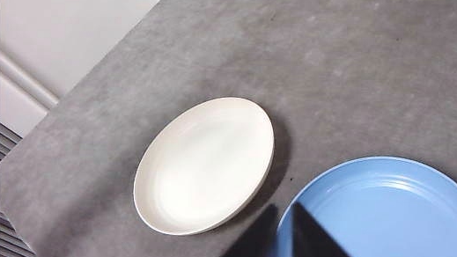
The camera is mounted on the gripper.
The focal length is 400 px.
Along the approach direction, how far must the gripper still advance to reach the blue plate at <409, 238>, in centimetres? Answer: Approx. 20.3 centimetres
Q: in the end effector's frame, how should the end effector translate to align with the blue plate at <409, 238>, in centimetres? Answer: 11.7 centimetres right, 16.5 centimetres down
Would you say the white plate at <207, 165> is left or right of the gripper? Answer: Left
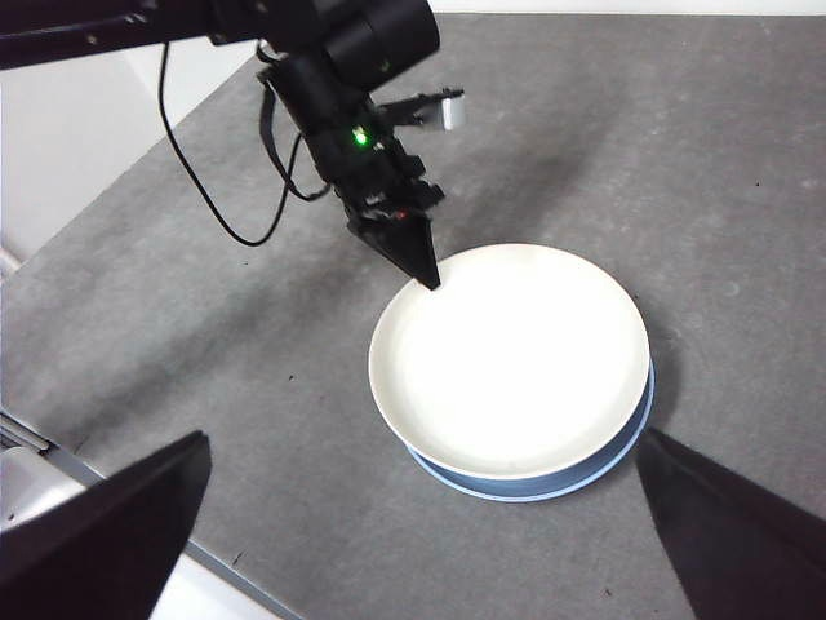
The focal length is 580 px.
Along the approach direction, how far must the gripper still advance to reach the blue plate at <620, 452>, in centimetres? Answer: Approx. 22.4 centimetres
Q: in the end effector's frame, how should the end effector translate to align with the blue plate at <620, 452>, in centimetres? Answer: 13.1 centimetres right, 15.9 centimetres down
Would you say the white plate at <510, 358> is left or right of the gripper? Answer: Right
